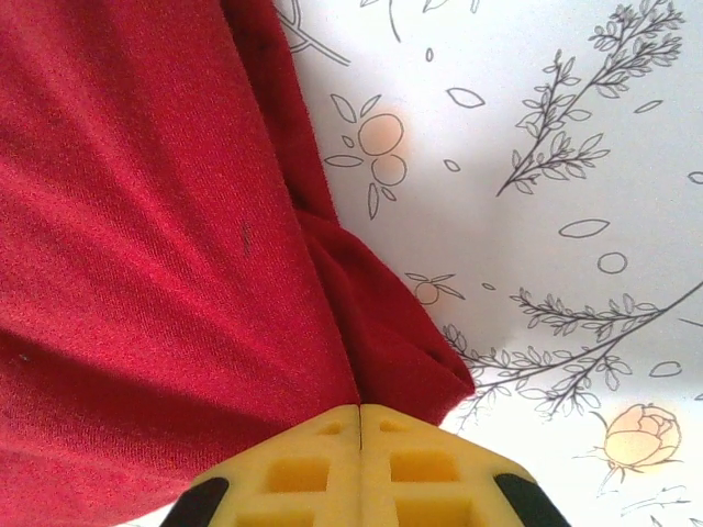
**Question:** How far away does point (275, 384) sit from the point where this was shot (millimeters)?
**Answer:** 123 millimeters

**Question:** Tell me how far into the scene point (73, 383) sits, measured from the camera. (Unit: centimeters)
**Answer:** 14.1 centimeters

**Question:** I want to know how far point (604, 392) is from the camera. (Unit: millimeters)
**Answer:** 112 millimeters

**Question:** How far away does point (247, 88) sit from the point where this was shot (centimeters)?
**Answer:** 11.3 centimeters

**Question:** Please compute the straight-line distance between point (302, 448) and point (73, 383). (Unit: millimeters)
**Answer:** 110 millimeters

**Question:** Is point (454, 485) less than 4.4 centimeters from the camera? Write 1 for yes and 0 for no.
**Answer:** 0

